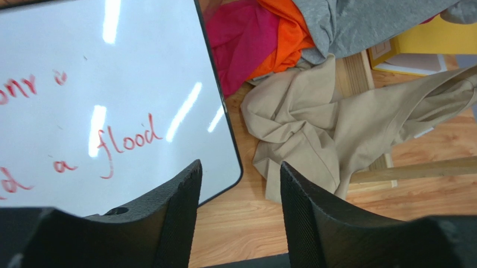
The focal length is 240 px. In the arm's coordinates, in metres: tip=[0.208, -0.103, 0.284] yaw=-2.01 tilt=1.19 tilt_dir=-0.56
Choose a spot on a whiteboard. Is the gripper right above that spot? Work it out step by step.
Whiteboard: pixel (108, 76)
Where the gripper would land: (194, 193)
Error right in the image ≈ -0.115 m
Error up in the image ≈ 0.110 m
Image right, in the arm's axes = (cos(yaw), sin(yaw)) = (cos(-2.01), sin(-2.01)) = (-0.425, -0.905)
Image up, in the arm's axes = (-sin(yaw), cos(yaw)) = (0.905, -0.425)
Move = error right × image right + error up × image up = -0.115 × (-0.425, -0.905) + 0.110 × (0.905, -0.425) = (0.148, 0.057) m
Target = tip + move = (0.208, -0.103) + (0.148, 0.057) = (0.356, -0.046) m
Length of the move = √(0.148² + 0.057²) = 0.159 m
Lined up (within 0.02 m)? 0.159 ≥ 0.02, so no
